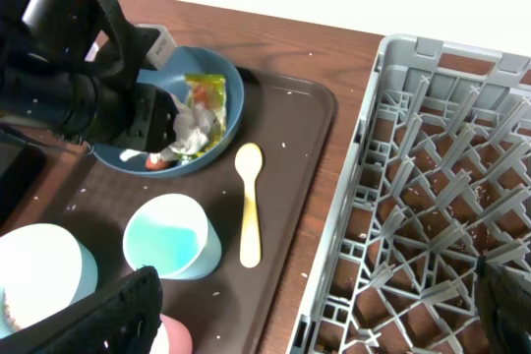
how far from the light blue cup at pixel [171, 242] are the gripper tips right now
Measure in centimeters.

27.4 cm.

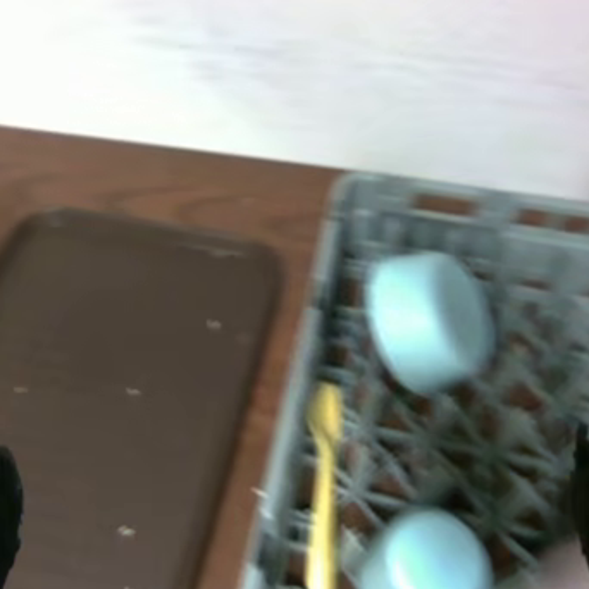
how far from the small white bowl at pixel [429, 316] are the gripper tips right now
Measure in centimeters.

33.7 cm.

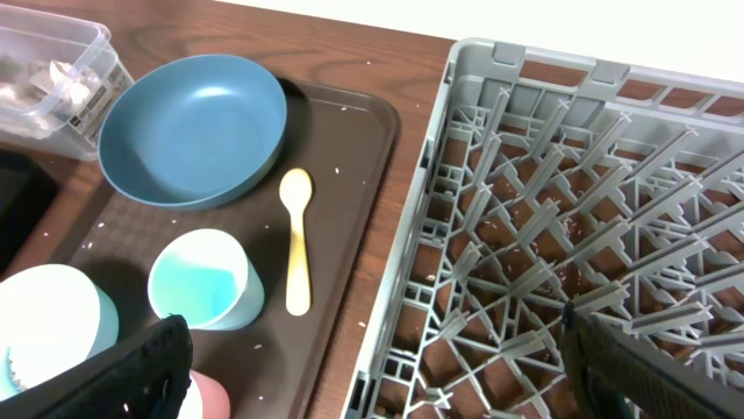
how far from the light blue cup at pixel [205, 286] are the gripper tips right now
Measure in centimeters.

27.5 cm.

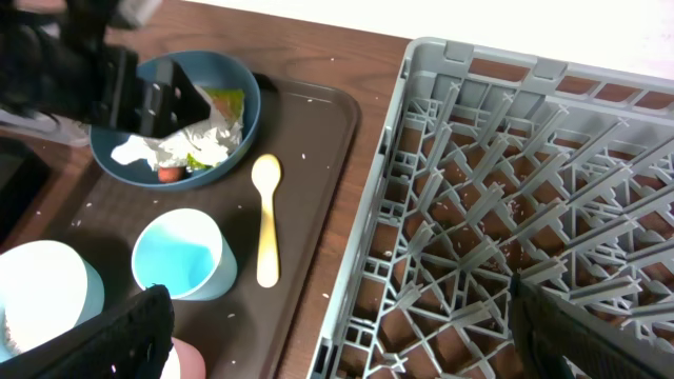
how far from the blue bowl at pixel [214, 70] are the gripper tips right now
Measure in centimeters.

43.2 cm.

